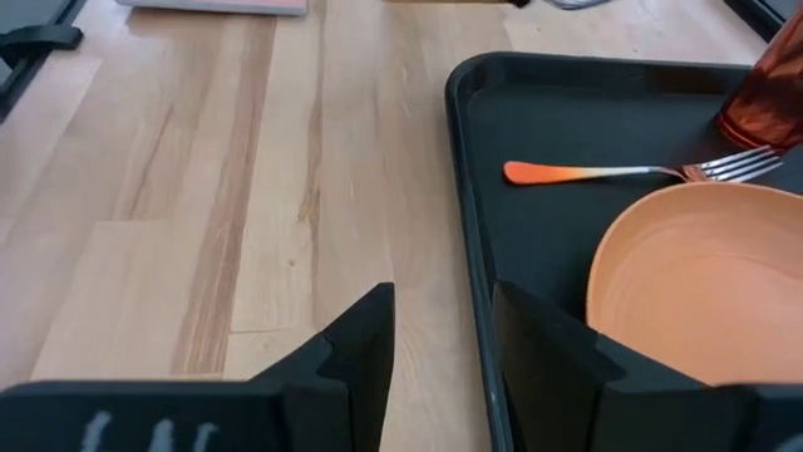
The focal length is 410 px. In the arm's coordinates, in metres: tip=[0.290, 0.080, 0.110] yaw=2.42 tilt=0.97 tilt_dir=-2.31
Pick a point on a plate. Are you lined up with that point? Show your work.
Plate: pixel (695, 283)
Spot straight below the gripper: (420, 401)
Gap right in the picture ≈ 0.177 m
Gap up in the picture ≈ 0.073 m
Picture right, in the arm's axes = (cos(yaw), sin(yaw)) = (cos(2.42), sin(2.42)) = (-0.751, 0.661)
Picture up, in the arm's axes = (-sin(yaw), cos(yaw)) = (-0.661, -0.751)
Move = gap right × picture right + gap up × picture up = 0.177 × (-0.751, 0.661) + 0.073 × (-0.661, -0.751) = (-0.181, 0.062) m
Target = tip + move = (0.290, 0.080) + (-0.181, 0.062) = (0.109, 0.142) m
Length of the move = √((-0.181)² + 0.062²) = 0.191 m
Lined up (within 0.02 m)? 0.191 ≥ 0.02, so no
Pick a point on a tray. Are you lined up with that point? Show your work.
Tray: pixel (558, 111)
Spot straight below the gripper: (420, 401)
Gap right in the picture ≈ 0.124 m
Gap up in the picture ≈ 0.237 m
Picture right, in the arm's axes = (cos(yaw), sin(yaw)) = (cos(2.42), sin(2.42)) = (-0.751, 0.661)
Picture up, in the arm's axes = (-sin(yaw), cos(yaw)) = (-0.661, -0.751)
Move = gap right × picture right + gap up × picture up = 0.124 × (-0.751, 0.661) + 0.237 × (-0.661, -0.751) = (-0.250, -0.096) m
Target = tip + move = (0.290, 0.080) + (-0.250, -0.096) = (0.040, -0.016) m
Length of the move = √((-0.250)² + (-0.096)²) = 0.268 m
Lined up (within 0.02 m)? 0.268 ≥ 0.02, so no
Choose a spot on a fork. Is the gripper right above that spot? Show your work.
Fork: pixel (740, 167)
Spot straight below the gripper: (420, 401)
Gap right in the picture ≈ 0.262 m
Gap up in the picture ≈ 0.181 m
Picture right, in the arm's axes = (cos(yaw), sin(yaw)) = (cos(2.42), sin(2.42)) = (-0.751, 0.661)
Picture up, in the arm's axes = (-sin(yaw), cos(yaw)) = (-0.661, -0.751)
Move = gap right × picture right + gap up × picture up = 0.262 × (-0.751, 0.661) + 0.181 × (-0.661, -0.751) = (-0.316, 0.037) m
Target = tip + move = (0.290, 0.080) + (-0.316, 0.037) = (-0.026, 0.117) m
Length of the move = √((-0.316)² + 0.037²) = 0.318 m
Lined up (within 0.02 m)? 0.318 ≥ 0.02, so no
